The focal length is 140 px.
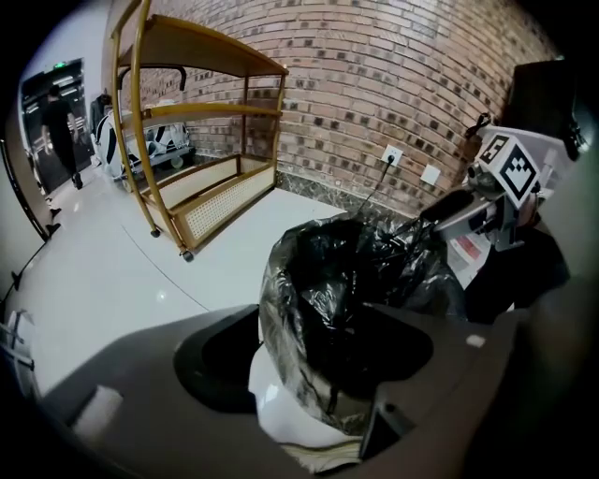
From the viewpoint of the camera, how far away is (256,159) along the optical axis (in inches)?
31.76

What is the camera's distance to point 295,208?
78.1 cm

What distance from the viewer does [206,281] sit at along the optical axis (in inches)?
15.59

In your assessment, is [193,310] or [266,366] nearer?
[266,366]

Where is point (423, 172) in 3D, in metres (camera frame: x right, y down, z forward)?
(0.634, -0.340, 0.577)

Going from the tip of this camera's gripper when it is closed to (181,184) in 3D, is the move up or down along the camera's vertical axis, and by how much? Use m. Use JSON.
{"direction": "up", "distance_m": 0.300}

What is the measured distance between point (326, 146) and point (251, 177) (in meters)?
0.430

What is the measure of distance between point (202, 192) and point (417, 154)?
1.150 meters

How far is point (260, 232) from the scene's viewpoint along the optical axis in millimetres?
596

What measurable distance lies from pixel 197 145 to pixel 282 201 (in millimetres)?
962

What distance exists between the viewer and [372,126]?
54.7 centimetres

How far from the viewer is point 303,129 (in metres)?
0.662

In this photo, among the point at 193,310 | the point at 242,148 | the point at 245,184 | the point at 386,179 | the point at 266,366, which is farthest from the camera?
the point at 242,148

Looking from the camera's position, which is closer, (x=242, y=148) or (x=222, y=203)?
(x=222, y=203)

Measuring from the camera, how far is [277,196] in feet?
2.751

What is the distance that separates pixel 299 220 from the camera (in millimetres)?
706

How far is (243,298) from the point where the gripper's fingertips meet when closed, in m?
0.358

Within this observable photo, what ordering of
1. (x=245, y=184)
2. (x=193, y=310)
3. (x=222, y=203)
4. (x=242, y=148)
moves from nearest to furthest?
1. (x=193, y=310)
2. (x=222, y=203)
3. (x=245, y=184)
4. (x=242, y=148)

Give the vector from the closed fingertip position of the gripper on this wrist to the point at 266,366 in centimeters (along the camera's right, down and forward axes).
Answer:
(-9.9, 26.6, 16.1)

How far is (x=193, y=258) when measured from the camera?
439mm

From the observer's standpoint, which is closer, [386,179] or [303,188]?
[386,179]

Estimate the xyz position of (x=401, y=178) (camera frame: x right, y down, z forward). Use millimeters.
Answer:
(528, -318, 646)

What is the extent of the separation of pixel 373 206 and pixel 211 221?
833mm

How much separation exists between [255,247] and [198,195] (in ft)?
1.548

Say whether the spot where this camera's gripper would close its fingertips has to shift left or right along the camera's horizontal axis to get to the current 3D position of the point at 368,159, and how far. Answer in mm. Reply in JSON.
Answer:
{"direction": "right", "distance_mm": 335}

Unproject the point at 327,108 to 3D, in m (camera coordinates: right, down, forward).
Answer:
(0.119, -0.644, 0.558)

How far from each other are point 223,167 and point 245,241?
54.0 centimetres
